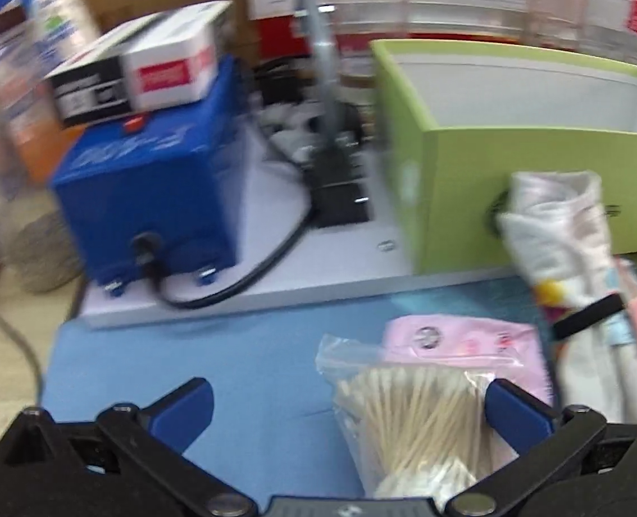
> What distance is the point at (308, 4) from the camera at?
Roughly 26.5cm.
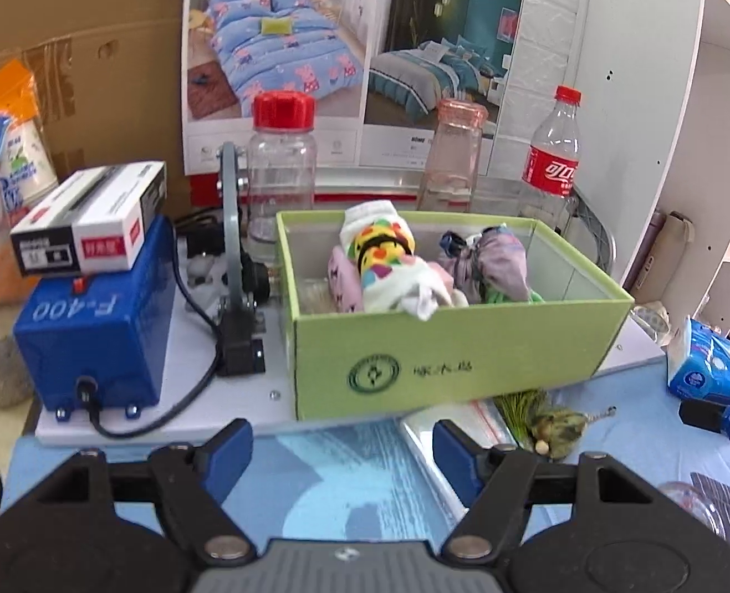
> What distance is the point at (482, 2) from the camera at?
Roughly 40.1cm.
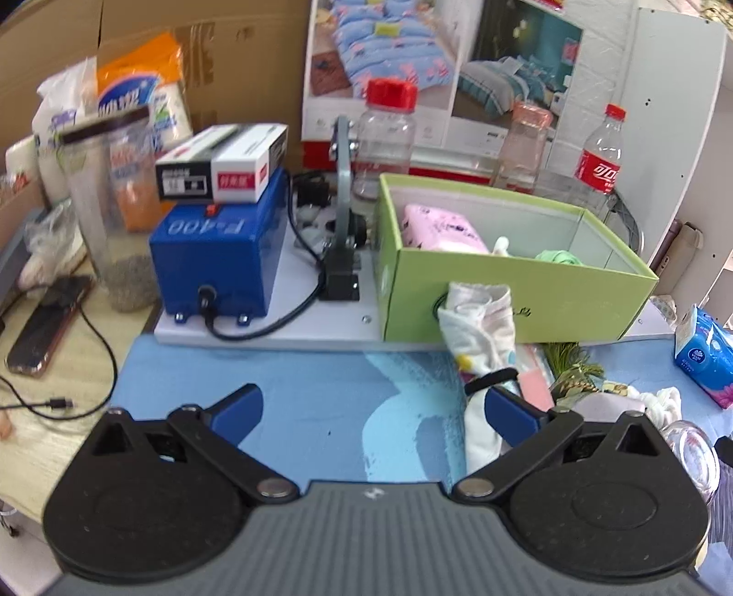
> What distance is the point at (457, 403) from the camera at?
Roughly 25.9cm.
